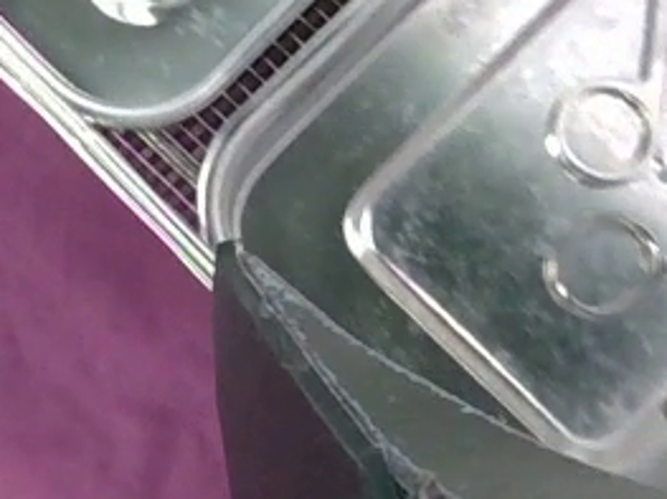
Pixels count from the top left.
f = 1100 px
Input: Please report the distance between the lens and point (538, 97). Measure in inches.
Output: 12.3 in
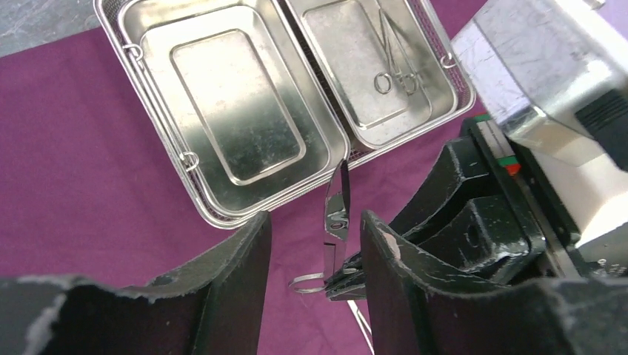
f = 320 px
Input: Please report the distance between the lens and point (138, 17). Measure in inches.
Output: 12.3 in
